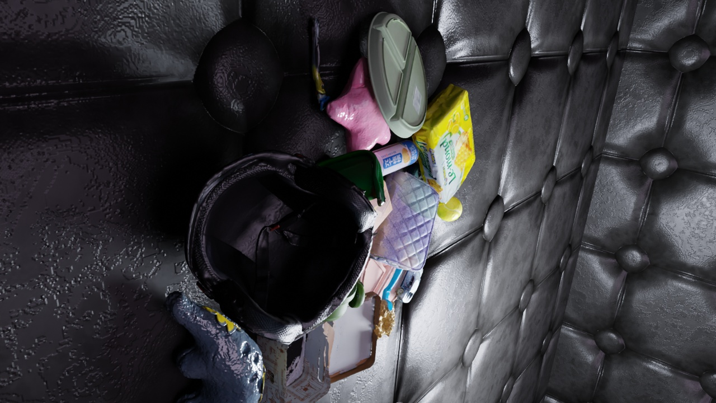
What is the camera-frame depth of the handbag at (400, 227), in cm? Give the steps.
Opposite edges: (415, 176), (396, 267)
Real span across the view ~ 19.6 cm
Span in the image = sqrt((415 - 396)**2 + (267 - 176)**2) = 93 px
Focal length ~ 510 px
Depth = focal length * real span / span in the image = 510 * 19.6 / 93 = 107.5 cm
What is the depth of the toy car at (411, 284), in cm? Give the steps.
Opposite edges: (420, 269), (405, 303)
Real span across the view ~ 8.9 cm
Span in the image = sqrt((420 - 405)**2 + (303 - 269)**2) = 37 px
Depth = focal length * real span / span in the image = 510 * 8.9 / 37 = 122.7 cm
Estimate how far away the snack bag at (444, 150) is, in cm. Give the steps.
Opposite edges: (439, 93), (452, 197)
Real span across the view ~ 23.1 cm
Span in the image = sqrt((452 - 439)**2 + (197 - 93)**2) = 105 px
Depth = focal length * real span / span in the image = 510 * 23.1 / 105 = 112.2 cm
